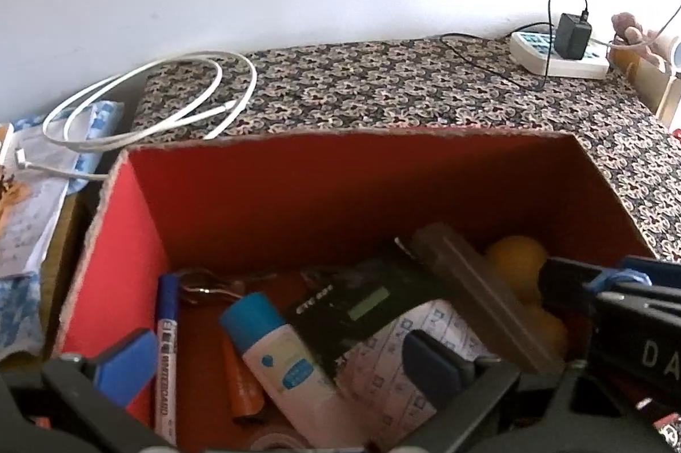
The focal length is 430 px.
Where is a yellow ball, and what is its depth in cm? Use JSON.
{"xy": [516, 254], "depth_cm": 25.3}
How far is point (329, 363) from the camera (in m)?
0.24
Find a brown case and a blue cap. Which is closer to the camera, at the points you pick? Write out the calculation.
Brown case: pixel (484, 303), depth ≈ 23.2 cm
Blue cap: pixel (252, 318), depth ≈ 25.9 cm
Depths: 23.2 < 25.9
Closer: brown case
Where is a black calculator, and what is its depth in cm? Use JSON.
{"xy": [364, 308], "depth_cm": 25.1}
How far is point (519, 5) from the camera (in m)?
0.55
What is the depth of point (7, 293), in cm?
33.0
